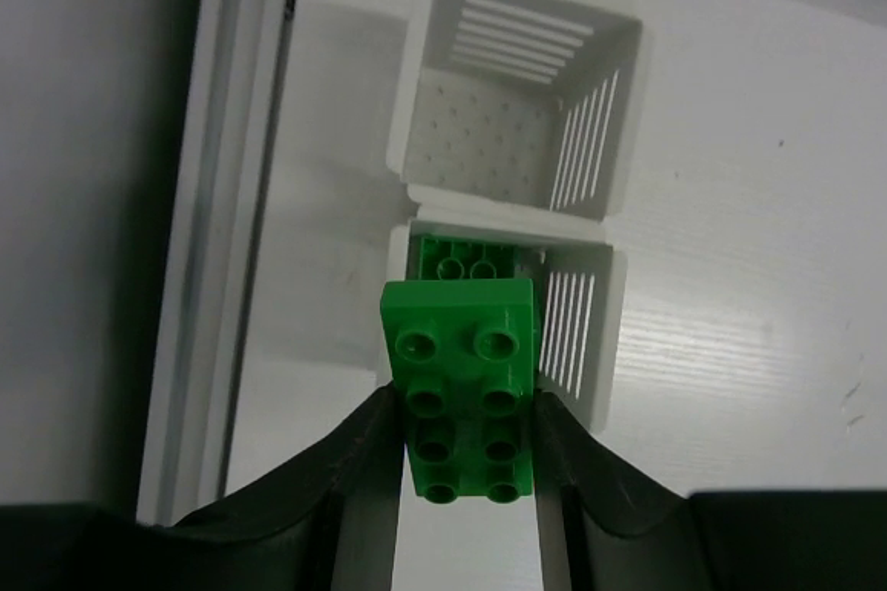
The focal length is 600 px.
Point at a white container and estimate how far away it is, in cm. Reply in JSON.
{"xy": [523, 75], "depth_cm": 28.9}
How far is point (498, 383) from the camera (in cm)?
13.2
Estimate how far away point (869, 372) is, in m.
0.365
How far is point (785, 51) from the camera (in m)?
0.333
